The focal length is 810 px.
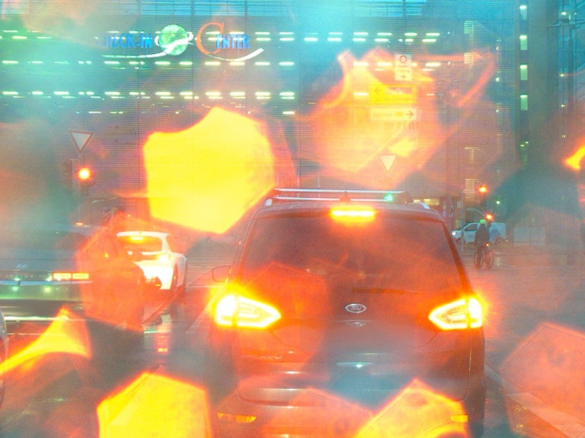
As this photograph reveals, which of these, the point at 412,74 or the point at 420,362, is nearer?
the point at 420,362

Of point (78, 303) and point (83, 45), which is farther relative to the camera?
point (83, 45)

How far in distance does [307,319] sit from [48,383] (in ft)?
20.0

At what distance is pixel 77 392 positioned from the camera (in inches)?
384

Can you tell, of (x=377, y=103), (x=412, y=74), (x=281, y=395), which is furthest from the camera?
(x=412, y=74)

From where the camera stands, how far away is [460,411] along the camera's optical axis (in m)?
4.65

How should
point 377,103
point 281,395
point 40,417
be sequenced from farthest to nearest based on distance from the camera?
point 377,103, point 40,417, point 281,395

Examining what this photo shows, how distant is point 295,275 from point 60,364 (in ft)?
19.1

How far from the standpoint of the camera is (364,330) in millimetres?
4693

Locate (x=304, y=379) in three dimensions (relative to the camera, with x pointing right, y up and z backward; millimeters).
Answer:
(70, -876, -4613)

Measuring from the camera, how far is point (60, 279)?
32.6 ft

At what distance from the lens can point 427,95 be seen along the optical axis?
88.4ft

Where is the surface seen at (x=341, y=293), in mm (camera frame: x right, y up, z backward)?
(281, -408, -4668)

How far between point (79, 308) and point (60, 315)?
0.24m

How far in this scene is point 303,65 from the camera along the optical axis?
27085 mm

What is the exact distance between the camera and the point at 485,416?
4.65 m

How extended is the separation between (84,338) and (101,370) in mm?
433

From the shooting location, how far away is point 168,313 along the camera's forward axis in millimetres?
17905

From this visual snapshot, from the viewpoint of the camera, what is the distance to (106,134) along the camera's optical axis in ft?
85.5

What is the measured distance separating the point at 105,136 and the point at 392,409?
74.7 feet

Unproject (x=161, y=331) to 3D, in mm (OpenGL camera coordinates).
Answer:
(-2855, -2341, -17823)

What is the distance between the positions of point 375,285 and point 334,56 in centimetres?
2298

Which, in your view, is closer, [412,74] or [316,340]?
[316,340]
